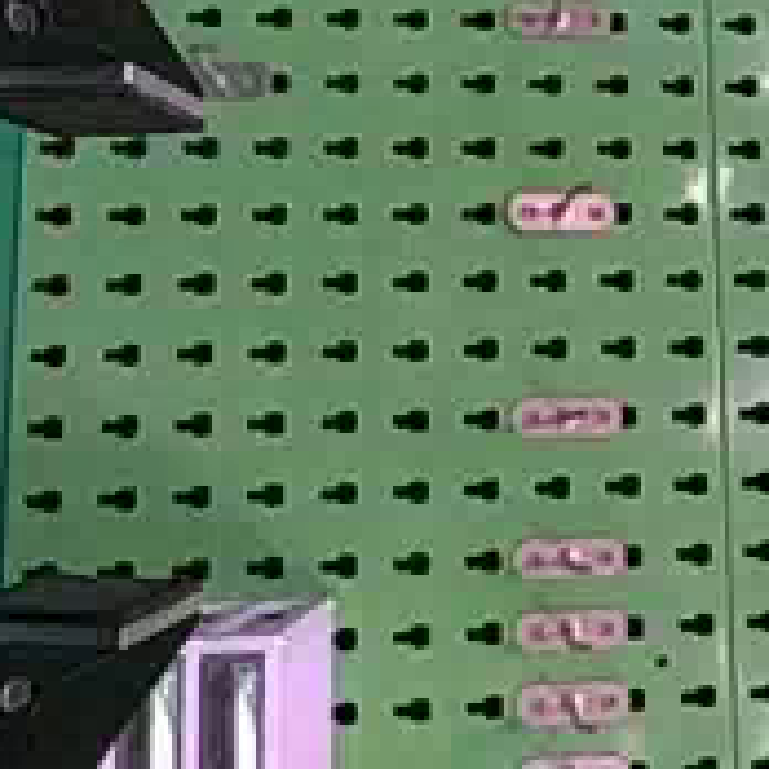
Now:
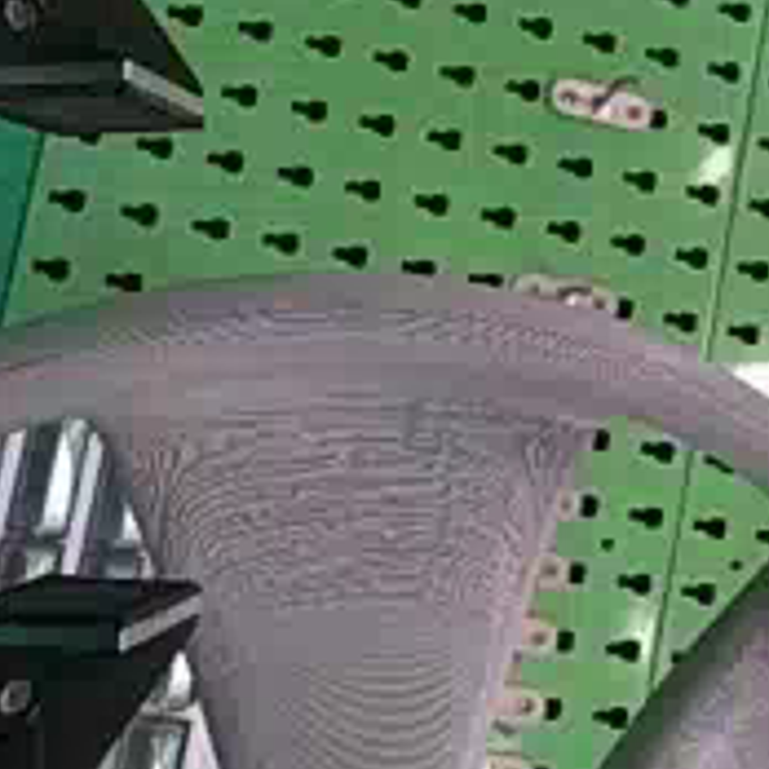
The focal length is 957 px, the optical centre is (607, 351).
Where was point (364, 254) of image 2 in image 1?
[353, 418]
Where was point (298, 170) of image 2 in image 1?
[269, 347]
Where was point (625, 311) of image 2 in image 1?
[630, 418]
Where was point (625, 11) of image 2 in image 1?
[566, 112]
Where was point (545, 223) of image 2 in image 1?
[529, 345]
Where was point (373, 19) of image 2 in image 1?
[315, 178]
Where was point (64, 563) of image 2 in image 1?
out of view
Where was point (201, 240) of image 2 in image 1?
[186, 441]
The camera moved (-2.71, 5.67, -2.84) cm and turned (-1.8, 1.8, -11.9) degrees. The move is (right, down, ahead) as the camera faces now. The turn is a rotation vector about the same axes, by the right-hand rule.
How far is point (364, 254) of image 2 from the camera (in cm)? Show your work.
Match in image 1: (353, 418)
Lens distortion: small
With the camera's turn undone = (353, 418) rotated by (1.8, -1.8, 11.9) degrees = (316, 331)
Disparity in y = 331 - 254 = 77 px
Pixels from centre = 331 - 351 = -20 px
Depth = (focal length * move down - pixels from centre * move ahead) / disparity = (957 * 5.67 - (-20) * (-2.84)) / 77 = (5426.19 - 56.8) / 77 = 5369.39 / 77 = 69.7 cm
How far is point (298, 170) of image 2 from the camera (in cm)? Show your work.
Match in image 1: (269, 347)
Lens distortion: small
With the camera's turn undone = (269, 347) rotated by (1.8, -1.8, 11.9) degrees = (246, 243)
Disparity in y = 243 - 170 = 73 px
Pixels from centre = 243 - 351 = -108 px
Depth = (focal length * move down - pixels from centre * move ahead) / disparity = (957 * 5.67 - (-108) * (-2.84)) / 73 = (5426.19 - 306.72) / 73 = 5119.47 / 73 = 70.1 cm
